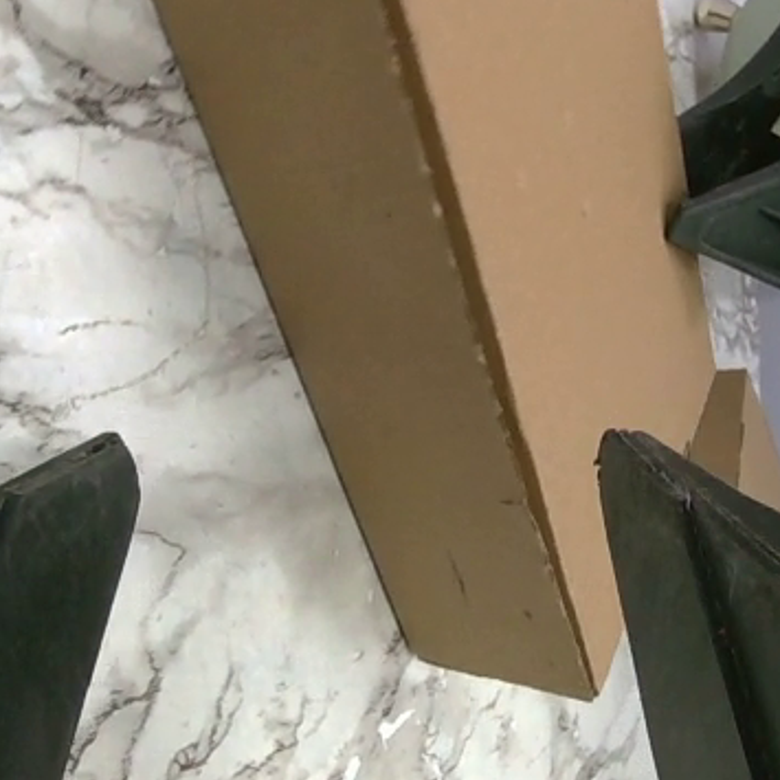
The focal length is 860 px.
In which direction and by how much should the end effector translate sideways to align with the cardboard at (x=407, y=1) (cm)?
0.8 centimeters right

If the end effector travels 10 centimeters straight along where it's pointed, does it stop short of the cardboard at (x=407, y=1)?
(A) Yes
(B) No
(B)

